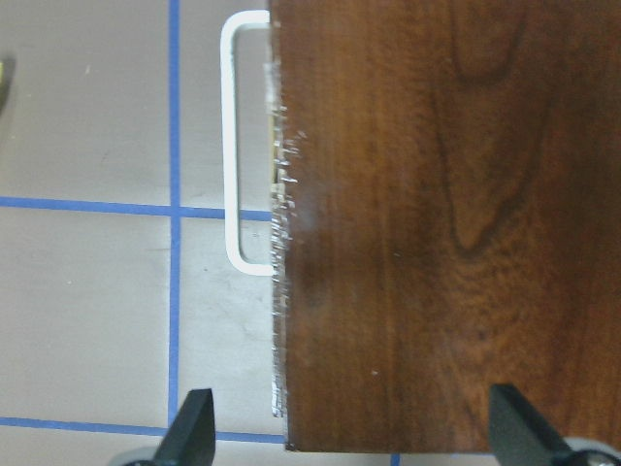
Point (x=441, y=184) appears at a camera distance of 23.7 cm.
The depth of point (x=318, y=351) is 24.9 cm.
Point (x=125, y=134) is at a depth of 44.3 cm.
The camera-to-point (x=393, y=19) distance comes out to 22.6 cm.
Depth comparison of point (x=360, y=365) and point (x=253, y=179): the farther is point (x=253, y=179).
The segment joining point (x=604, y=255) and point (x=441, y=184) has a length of 9.7 cm.
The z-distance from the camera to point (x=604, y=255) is 24.2 cm.
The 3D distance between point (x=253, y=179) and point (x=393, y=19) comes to 24.7 cm.
